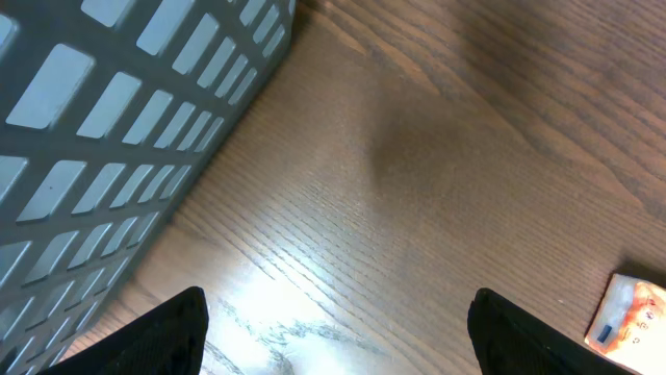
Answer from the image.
> How far is the packet in front of your fingers, counting only the direction they point?
Approximately 8.3 cm
> Distance, please: fingertips to the grey basket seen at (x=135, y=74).
Approximately 10.5 cm
> What direction, left or right, puts the gripper in line with the packet?
Right
